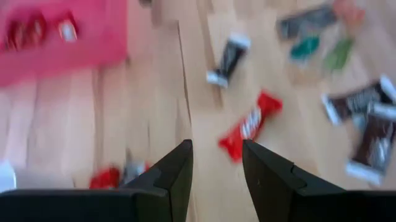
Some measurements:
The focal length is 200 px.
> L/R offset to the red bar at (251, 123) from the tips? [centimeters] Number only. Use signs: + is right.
4.6
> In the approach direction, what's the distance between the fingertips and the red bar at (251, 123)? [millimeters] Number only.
106
